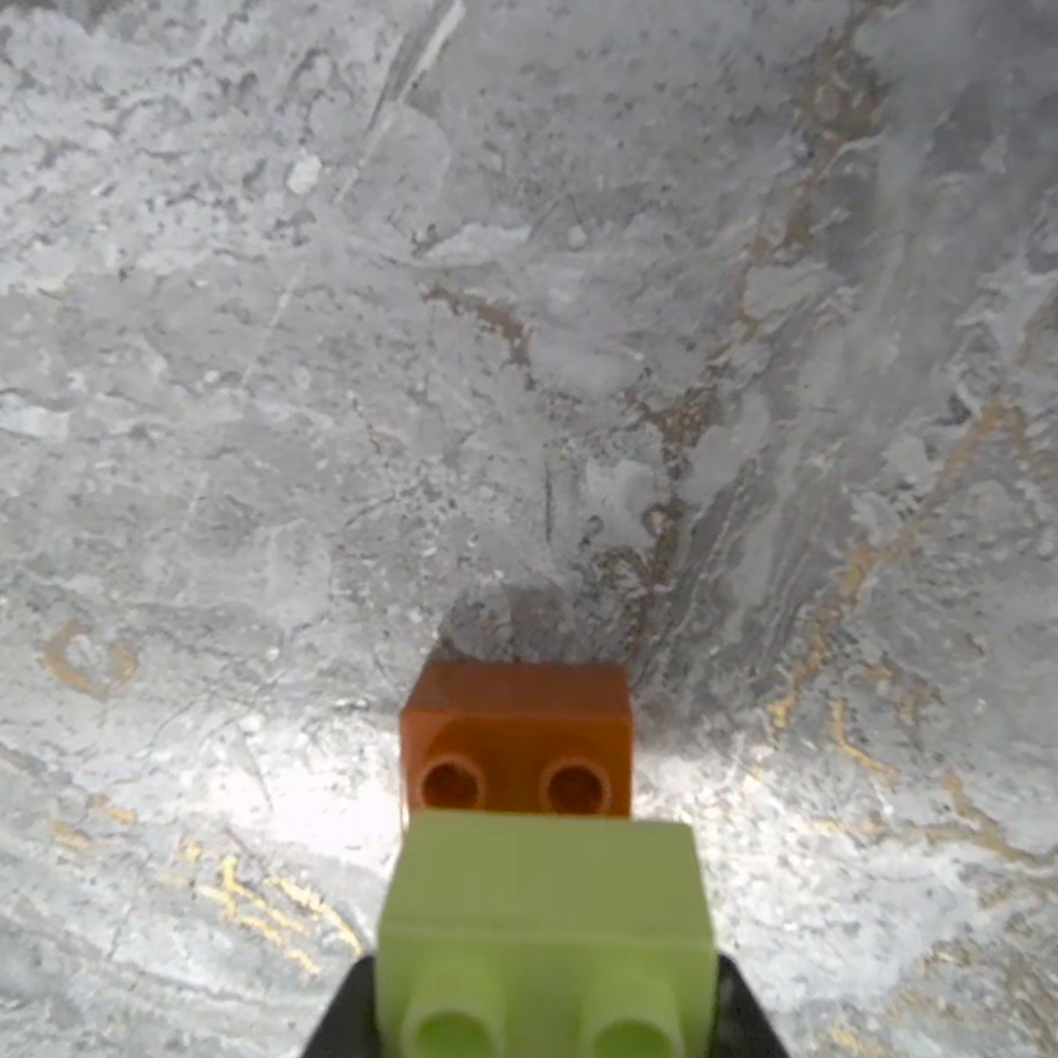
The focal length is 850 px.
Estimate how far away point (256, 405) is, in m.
0.126
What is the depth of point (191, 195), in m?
0.121
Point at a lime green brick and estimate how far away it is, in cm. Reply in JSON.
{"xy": [547, 1042], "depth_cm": 8.1}
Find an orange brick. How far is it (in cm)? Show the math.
Position in the image: (514, 734)
Endpoints: (398, 733), (633, 741)
Apparent size = sqrt((633 - 398)**2 + (741 - 733)**2) = 235 px
Real size ~ 3.1 cm
Distance = focal length * real size / apparent size = 850 * 3.1 / 235 = 11.2 cm
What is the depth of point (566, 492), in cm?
12.6
